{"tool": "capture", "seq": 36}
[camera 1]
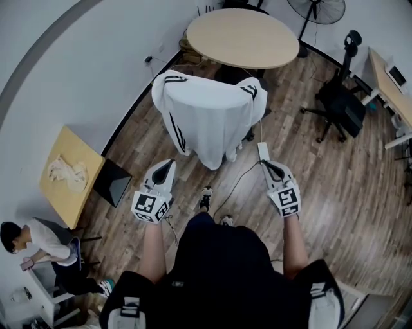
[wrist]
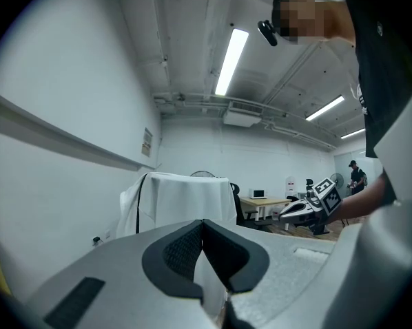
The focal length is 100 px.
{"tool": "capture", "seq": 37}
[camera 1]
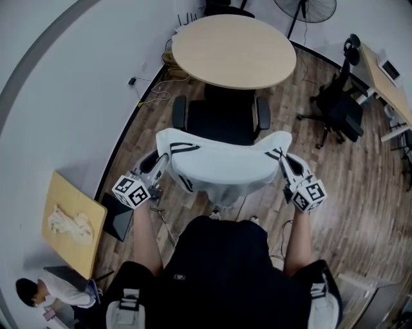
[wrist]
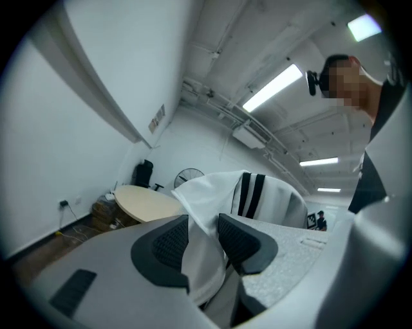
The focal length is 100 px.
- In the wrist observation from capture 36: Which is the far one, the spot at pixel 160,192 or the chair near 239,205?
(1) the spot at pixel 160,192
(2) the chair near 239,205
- 2
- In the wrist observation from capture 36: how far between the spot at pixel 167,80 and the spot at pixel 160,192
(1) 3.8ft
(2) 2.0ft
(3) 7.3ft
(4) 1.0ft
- 3
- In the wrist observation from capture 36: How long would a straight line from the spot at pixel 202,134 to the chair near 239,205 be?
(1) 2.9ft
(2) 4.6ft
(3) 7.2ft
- 3
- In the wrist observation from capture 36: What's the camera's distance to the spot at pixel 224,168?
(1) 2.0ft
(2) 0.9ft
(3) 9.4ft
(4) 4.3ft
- 3
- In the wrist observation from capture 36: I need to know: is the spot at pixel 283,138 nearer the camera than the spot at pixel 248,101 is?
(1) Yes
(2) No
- 2
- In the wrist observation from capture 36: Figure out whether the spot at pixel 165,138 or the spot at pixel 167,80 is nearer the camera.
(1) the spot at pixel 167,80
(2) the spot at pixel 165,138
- 1
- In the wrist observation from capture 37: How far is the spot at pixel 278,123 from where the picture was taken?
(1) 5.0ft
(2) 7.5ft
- 2
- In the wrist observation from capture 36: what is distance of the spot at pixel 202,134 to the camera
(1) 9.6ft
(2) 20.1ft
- 1
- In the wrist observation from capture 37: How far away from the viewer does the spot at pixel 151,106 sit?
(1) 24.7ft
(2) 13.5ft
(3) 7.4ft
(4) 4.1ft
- 4
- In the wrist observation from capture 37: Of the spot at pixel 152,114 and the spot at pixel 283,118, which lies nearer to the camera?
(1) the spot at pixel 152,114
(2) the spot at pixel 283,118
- 1
